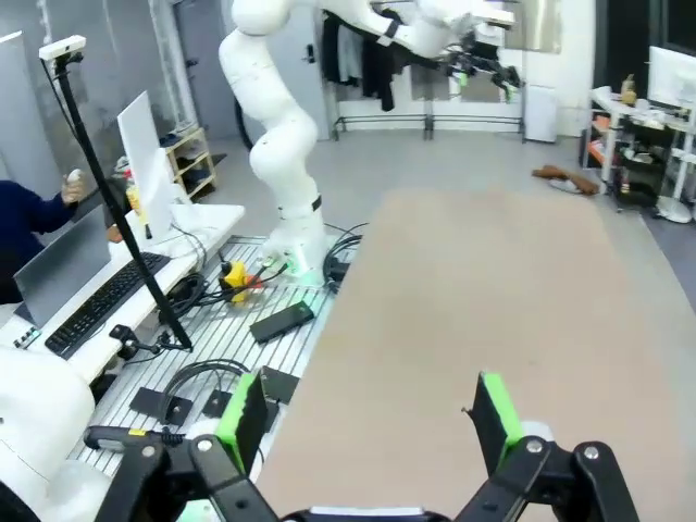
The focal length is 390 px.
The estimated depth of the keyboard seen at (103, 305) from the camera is 90.1 cm.
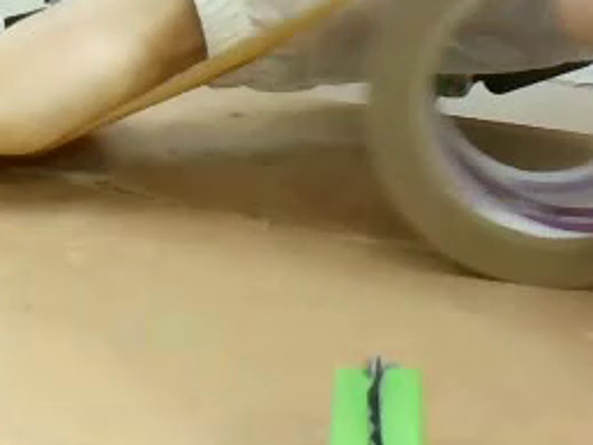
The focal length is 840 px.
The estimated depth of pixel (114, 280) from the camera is 22.2 cm.
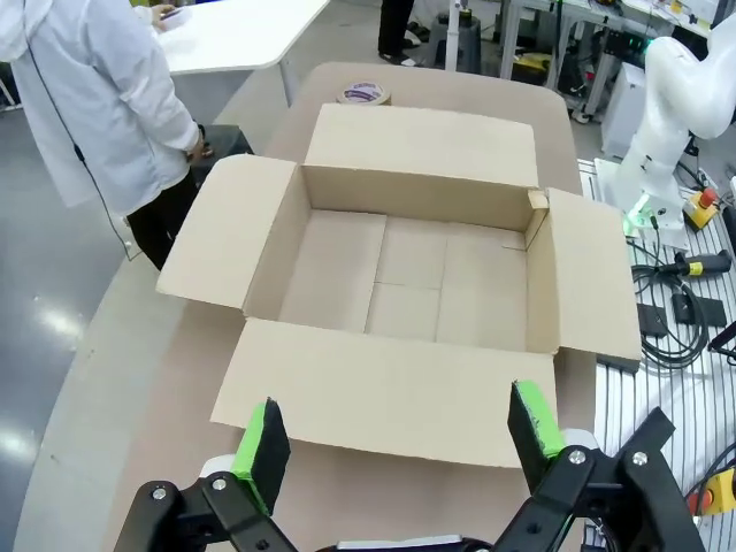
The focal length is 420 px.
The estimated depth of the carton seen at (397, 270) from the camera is 60.1 cm.
